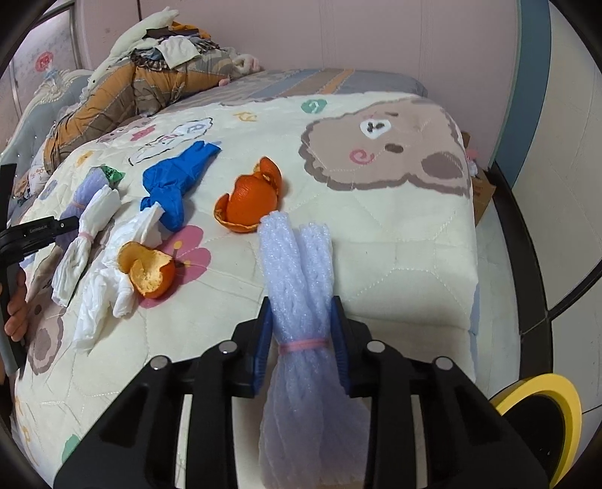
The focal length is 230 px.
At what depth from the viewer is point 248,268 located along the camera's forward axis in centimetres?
15.6

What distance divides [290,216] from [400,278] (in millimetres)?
100

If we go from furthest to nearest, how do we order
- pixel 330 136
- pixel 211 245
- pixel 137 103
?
pixel 137 103, pixel 330 136, pixel 211 245

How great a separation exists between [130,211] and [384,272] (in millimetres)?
283

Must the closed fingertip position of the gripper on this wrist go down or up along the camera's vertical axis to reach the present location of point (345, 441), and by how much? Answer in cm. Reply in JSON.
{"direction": "down", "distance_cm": 5.0}

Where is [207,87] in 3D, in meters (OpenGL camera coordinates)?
(-0.545, 0.896, -1.016)

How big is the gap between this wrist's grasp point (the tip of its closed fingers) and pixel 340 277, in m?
0.032

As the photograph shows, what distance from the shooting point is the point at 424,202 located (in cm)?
16.0

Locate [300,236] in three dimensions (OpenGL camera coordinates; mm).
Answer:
(-1, 5, -139)

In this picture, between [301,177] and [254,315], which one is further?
[301,177]

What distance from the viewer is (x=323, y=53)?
1.080 metres

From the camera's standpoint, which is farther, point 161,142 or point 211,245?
point 161,142

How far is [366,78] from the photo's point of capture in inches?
33.94

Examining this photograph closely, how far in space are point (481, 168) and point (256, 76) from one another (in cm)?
161.6

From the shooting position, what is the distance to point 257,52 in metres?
1.178

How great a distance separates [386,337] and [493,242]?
3.953 feet

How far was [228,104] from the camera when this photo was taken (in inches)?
18.96

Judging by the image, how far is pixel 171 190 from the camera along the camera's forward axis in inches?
7.90

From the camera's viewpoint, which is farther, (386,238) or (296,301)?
(386,238)

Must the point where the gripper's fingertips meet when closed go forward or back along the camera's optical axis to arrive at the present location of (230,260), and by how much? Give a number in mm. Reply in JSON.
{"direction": "forward", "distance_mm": 32}

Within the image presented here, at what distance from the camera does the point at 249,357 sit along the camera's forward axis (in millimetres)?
75

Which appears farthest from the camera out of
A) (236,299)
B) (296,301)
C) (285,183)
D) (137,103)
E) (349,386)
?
(137,103)

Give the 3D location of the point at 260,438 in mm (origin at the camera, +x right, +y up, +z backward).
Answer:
(-21, -97, -84)

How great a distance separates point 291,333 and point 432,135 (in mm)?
227

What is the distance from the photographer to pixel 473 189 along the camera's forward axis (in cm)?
83.5

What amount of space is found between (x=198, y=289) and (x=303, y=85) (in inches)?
36.03

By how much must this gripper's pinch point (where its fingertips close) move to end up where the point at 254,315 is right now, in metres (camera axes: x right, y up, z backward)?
(-0.030, -0.007, -0.005)
